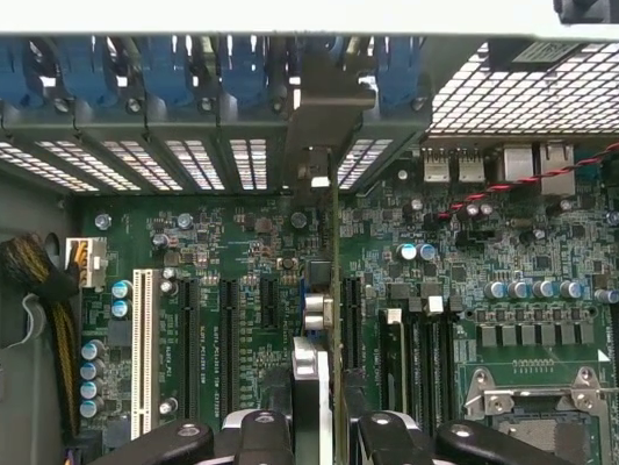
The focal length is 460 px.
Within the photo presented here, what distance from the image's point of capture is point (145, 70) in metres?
0.114

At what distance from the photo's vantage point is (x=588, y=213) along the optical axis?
0.253 meters

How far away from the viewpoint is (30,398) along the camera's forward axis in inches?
7.47

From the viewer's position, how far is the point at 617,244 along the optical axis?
0.253 meters

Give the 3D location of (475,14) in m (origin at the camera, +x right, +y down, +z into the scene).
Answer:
(0.034, -0.045, 0.095)

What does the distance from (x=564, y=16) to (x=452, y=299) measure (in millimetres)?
165

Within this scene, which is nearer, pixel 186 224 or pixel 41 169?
pixel 41 169

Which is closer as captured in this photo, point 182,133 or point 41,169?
point 182,133

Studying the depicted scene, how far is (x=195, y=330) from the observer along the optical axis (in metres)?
0.229

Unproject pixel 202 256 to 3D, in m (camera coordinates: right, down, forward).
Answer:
(-0.055, 0.012, 0.233)

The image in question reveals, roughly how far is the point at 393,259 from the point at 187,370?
0.119 metres

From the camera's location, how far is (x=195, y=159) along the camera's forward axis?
6.56 inches

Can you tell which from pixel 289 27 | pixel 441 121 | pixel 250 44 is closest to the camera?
pixel 289 27

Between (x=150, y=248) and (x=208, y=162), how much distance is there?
0.275 ft

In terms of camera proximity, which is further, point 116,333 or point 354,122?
point 116,333

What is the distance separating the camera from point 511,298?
0.244 meters

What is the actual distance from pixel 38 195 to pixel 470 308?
0.217 meters

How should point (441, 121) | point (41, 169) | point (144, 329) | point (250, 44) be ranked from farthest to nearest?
point (144, 329) → point (441, 121) → point (41, 169) → point (250, 44)

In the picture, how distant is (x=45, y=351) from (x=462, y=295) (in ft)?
0.673

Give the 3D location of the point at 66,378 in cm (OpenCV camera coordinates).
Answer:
(-11.5, 6.9, 21.0)

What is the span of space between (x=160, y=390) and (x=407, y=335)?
0.126 m

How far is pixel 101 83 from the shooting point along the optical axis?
117 millimetres

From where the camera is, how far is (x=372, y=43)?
12.1 cm
